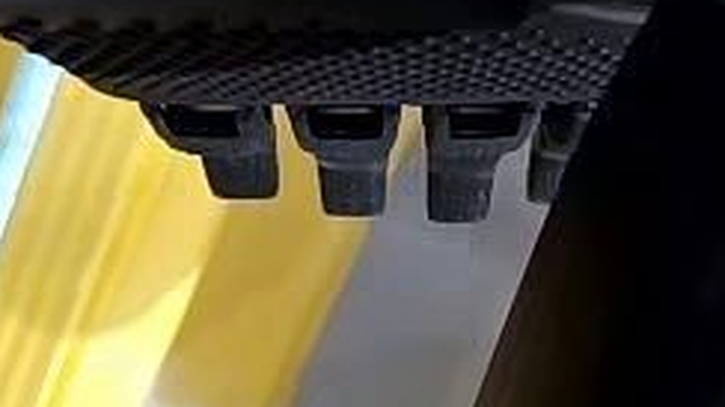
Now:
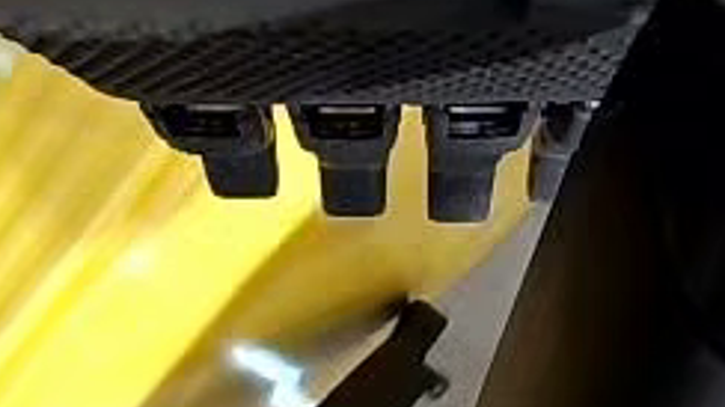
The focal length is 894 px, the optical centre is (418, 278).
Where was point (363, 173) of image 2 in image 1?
on the gripper
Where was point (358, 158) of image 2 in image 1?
on the gripper
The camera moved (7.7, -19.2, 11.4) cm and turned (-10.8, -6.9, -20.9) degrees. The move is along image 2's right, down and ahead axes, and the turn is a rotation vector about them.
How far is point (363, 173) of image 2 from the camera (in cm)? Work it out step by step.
Match in image 1: it moves with the camera, so can't triangulate
Depth ~ 14.3 cm
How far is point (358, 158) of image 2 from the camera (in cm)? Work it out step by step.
Match in image 1: it moves with the camera, so can't triangulate
Depth ~ 13.6 cm
